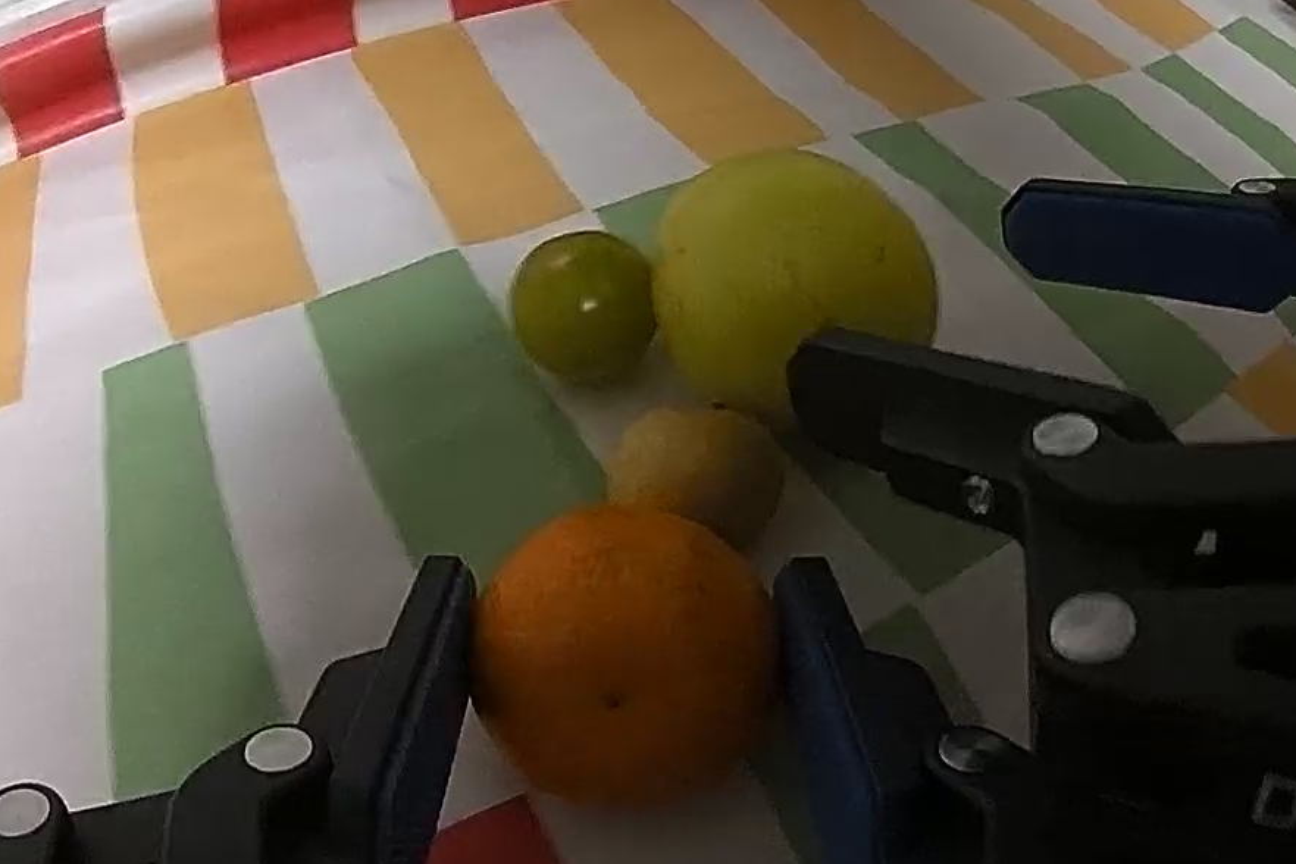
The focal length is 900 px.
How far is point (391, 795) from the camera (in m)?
0.073
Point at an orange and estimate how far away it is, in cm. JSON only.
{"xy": [620, 650], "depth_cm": 10.1}
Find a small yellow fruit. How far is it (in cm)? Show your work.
Location: (703, 465)
Endpoints: (622, 436), (779, 495)
Apparent size = √((779 − 622)² + (495 − 436)²) = 168 px
Physical size ≈ 2.7 cm
Depth = focal length × physical size ÷ apparent size = 900 × 2.7 ÷ 168 = 14.5 cm
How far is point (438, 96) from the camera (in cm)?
24.4
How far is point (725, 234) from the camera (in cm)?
14.2
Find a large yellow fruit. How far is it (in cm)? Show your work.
Location: (783, 246)
Endpoints: (665, 341), (899, 210)
Apparent size = √((899 − 665)² + (341 − 210)²) = 268 px
Physical size ≈ 4.5 cm
Depth = focal length × physical size ÷ apparent size = 900 × 4.5 ÷ 268 = 15.1 cm
